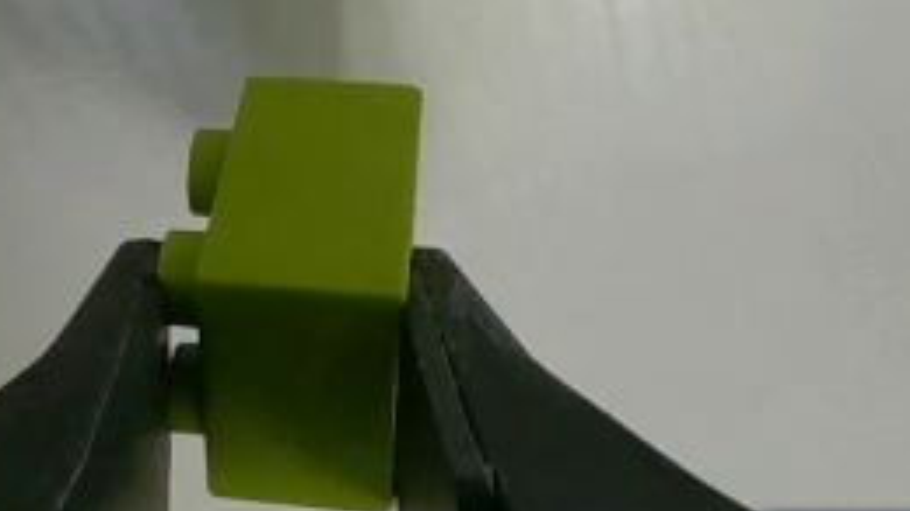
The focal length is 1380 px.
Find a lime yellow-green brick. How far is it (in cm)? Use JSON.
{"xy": [292, 285], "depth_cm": 12.5}
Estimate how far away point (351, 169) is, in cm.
13.9
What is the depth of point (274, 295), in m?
0.125
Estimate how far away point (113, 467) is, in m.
0.087
